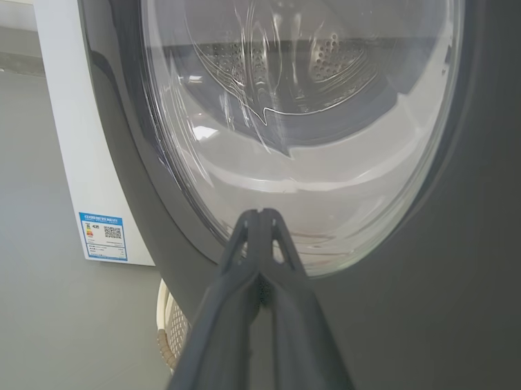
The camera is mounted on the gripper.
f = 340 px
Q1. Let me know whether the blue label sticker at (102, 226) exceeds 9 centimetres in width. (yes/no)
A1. no

